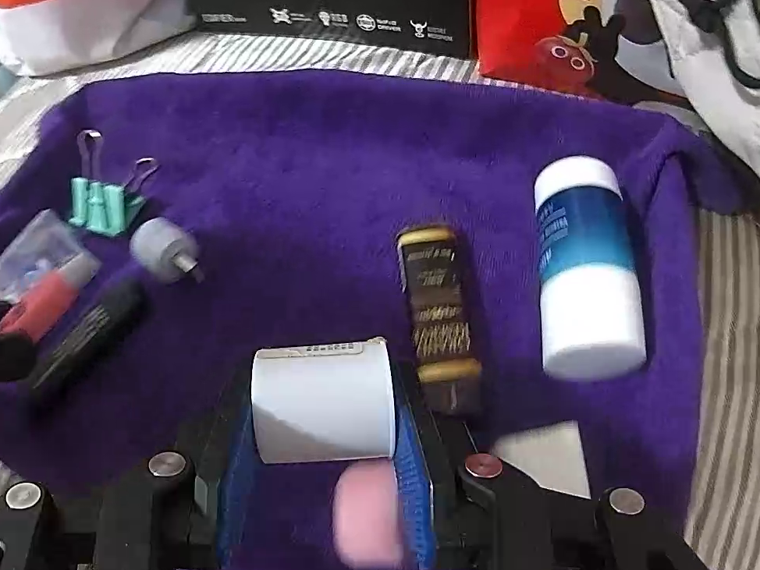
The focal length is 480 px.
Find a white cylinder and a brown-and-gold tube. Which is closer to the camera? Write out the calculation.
White cylinder: at (322, 404), depth ≈ 9.9 cm
Brown-and-gold tube: at (438, 314), depth ≈ 16.4 cm
Comparison: 9.9 < 16.4
Answer: white cylinder
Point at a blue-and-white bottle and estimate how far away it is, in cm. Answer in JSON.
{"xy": [586, 267], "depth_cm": 13.5}
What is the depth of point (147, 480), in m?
0.072
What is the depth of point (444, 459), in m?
0.081
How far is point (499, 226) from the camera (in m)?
0.188
